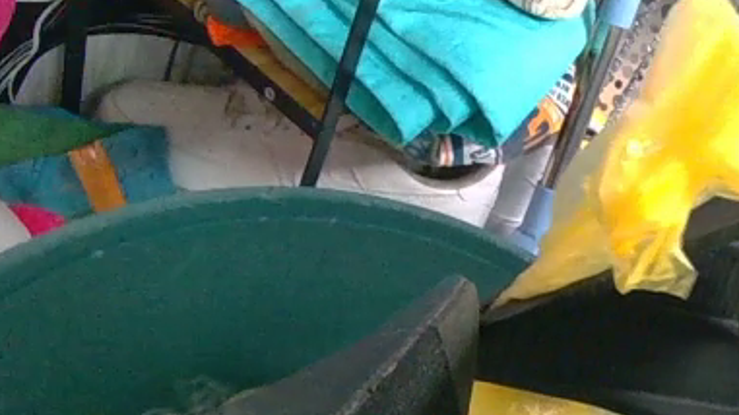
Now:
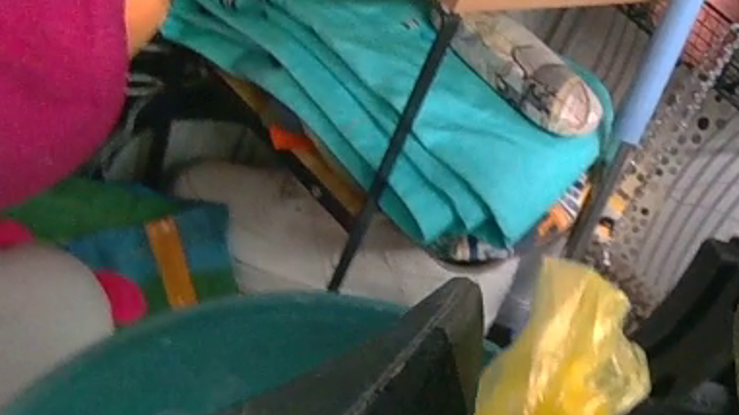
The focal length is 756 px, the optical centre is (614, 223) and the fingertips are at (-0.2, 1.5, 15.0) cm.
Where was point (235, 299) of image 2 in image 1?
[186, 197]
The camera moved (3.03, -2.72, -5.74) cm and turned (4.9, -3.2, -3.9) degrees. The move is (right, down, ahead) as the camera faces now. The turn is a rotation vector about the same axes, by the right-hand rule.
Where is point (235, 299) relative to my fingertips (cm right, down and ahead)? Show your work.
In image 1: (186, 197)
Lens distortion: small
Without the rotation = (186, 197) rotated by (-4.9, 3.2, 3.9) degrees = (241, 235)
Shift in y = 235 - 299 = -64 px
Pixels from centre = 235 - 223 = 12 px
Depth = (focal length * move down - pixels from centre * move ahead) / shift = (756 * (-2.72) - 12 * (-5.74)) / (-64) = (-2056.32 - (-68.88)) / (-64) = -1987.44 / (-64) = 31.1 cm
Right of the camera ≈ -15.8 cm
Down from the camera ≈ 3.2 cm
From the fingertips = (right, down, depth) - fingertips = (-15.8, 3.2, 31.1) - (-0.2, 1.5, 15.0) = (-15.6, 1.7, 16.1) cm
Is that point where the fingertips would close? no
